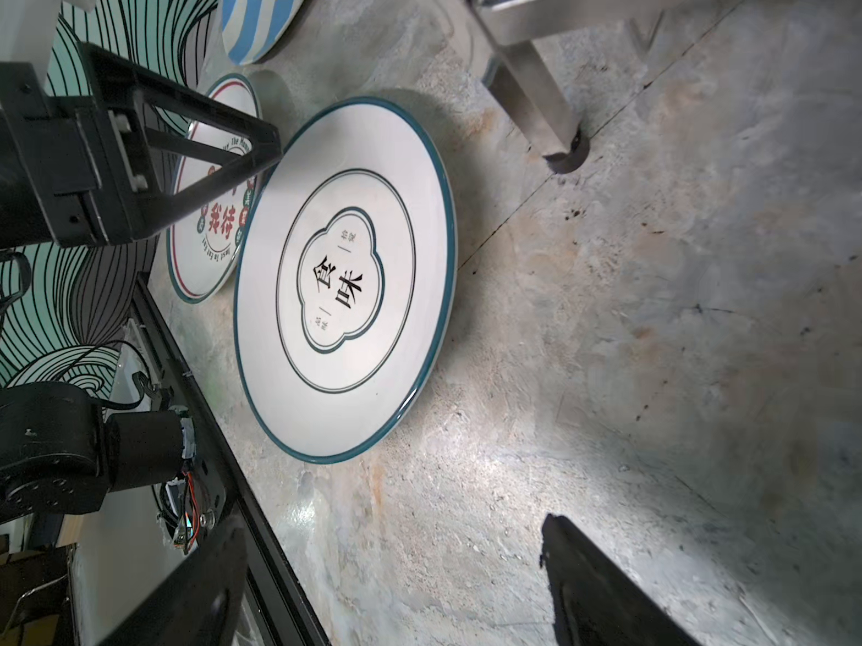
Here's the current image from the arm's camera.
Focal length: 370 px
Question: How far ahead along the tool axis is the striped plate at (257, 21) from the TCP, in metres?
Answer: 0.374 metres along the approach axis.

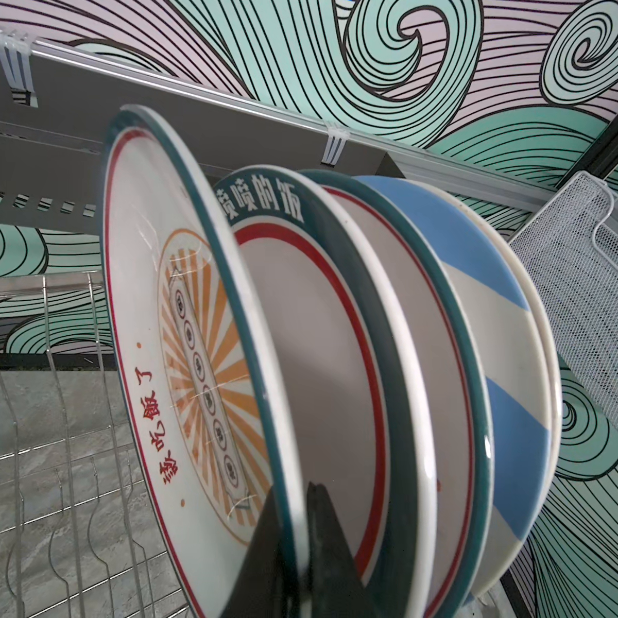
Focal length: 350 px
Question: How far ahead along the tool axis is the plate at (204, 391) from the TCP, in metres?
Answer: 0.063 metres along the approach axis.

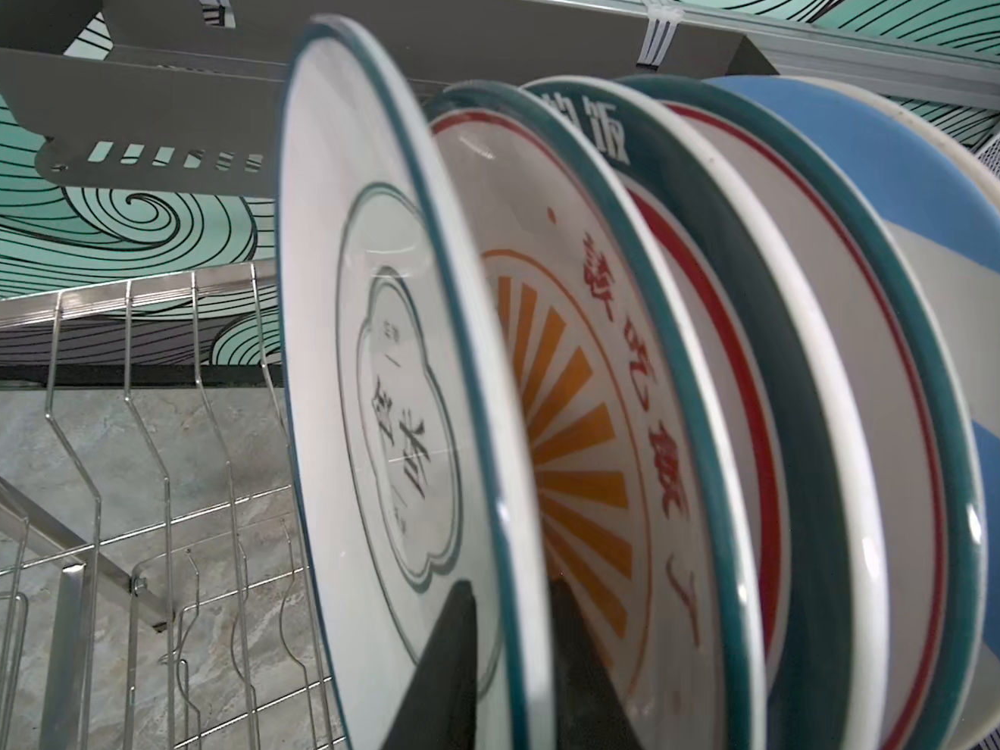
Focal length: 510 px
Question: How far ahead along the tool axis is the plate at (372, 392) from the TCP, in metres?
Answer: 0.069 metres along the approach axis.

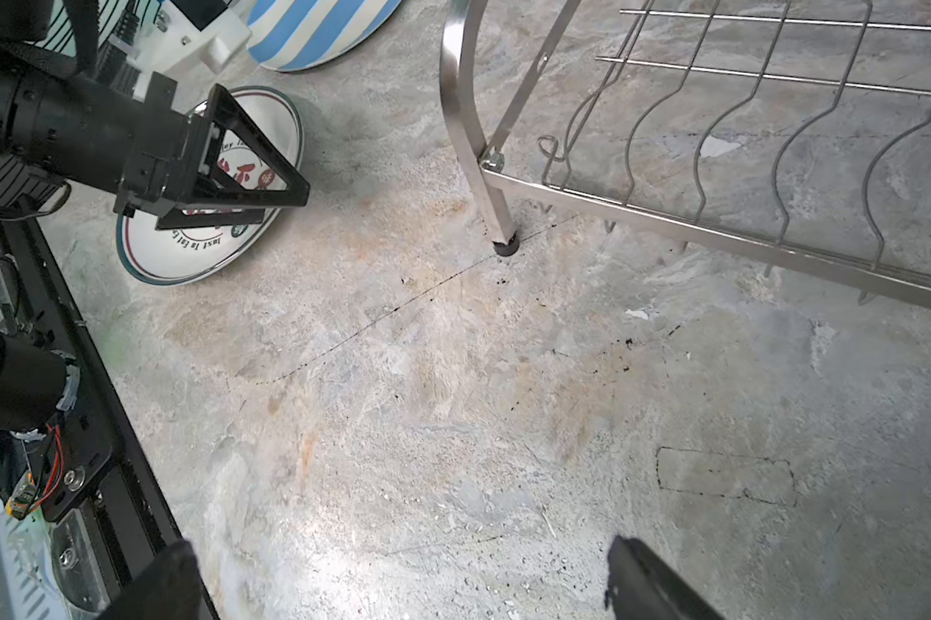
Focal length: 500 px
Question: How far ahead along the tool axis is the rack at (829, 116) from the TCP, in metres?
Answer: 0.226 metres along the approach axis.

